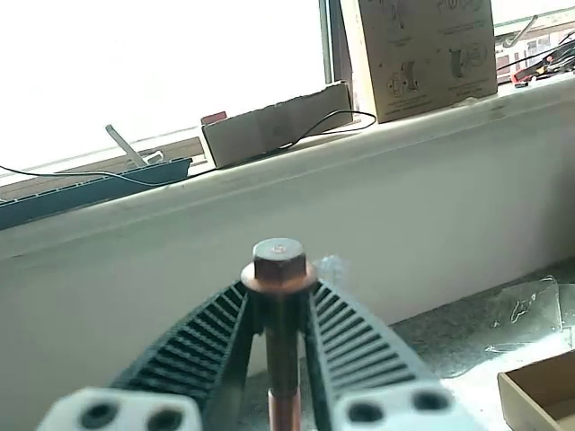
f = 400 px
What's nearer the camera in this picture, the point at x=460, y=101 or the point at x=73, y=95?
I'd say the point at x=460, y=101.
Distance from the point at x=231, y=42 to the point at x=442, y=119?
About 17.2in apart.
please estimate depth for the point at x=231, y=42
The point at x=231, y=42 sits about 29.5in away.
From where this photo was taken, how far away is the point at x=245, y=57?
Roughly 30.0in.
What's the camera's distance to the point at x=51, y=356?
I'd say 18.6in.
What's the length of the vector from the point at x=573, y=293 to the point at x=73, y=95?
My estimate is 33.0in.
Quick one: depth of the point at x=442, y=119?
Looks like 19.4in.
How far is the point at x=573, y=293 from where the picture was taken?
Close to 21.5in.
